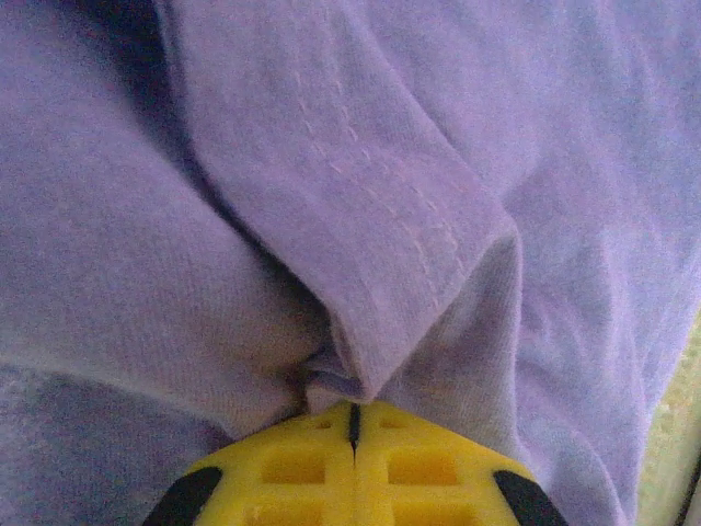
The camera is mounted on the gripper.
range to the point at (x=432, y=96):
3.8 inches
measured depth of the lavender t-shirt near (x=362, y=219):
2.9 inches
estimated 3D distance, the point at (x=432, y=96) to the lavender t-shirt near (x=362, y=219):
1.6 inches
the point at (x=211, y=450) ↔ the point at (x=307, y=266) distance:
1.6 inches
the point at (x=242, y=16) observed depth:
2.6 inches
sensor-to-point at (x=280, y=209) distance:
2.7 inches
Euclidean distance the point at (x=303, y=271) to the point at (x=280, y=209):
0.4 inches
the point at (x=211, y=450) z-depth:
3.2 inches
